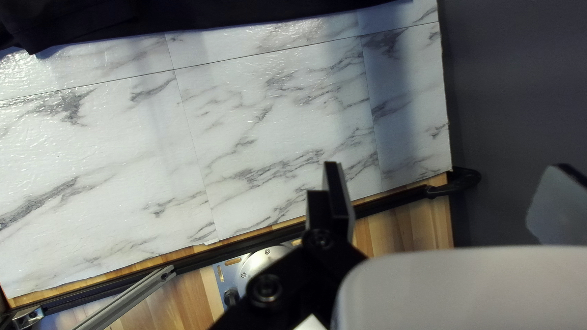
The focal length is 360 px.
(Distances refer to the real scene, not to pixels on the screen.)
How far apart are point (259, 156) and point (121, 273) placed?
10.95 inches

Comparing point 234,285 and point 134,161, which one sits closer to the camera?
point 134,161

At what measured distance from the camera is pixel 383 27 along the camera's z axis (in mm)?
602

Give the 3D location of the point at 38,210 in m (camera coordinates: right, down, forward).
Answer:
(-0.358, 0.064, 0.494)

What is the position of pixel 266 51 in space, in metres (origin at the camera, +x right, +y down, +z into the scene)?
(-0.043, -0.176, 0.552)

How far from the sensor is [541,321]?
0.211ft

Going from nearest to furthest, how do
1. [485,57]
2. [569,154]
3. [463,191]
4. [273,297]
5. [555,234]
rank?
[273,297] < [555,234] < [569,154] < [485,57] < [463,191]

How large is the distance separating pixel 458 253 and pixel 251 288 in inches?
2.05

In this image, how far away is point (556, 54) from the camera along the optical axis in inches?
19.90

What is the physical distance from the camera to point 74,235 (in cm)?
51.3

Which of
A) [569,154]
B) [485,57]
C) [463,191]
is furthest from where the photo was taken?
[463,191]

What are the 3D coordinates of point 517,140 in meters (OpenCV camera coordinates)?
(0.370, -0.041, 0.592)

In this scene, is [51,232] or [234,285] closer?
[51,232]

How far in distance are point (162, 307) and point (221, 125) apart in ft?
1.024

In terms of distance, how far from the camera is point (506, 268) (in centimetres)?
7.5

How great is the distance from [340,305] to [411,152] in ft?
2.039

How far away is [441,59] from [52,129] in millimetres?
633

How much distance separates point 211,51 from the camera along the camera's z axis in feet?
1.734

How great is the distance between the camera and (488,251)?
0.080m

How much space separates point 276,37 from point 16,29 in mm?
335

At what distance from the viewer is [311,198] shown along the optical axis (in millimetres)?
134

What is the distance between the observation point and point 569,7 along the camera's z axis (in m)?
0.476

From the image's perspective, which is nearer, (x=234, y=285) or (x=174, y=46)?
(x=174, y=46)
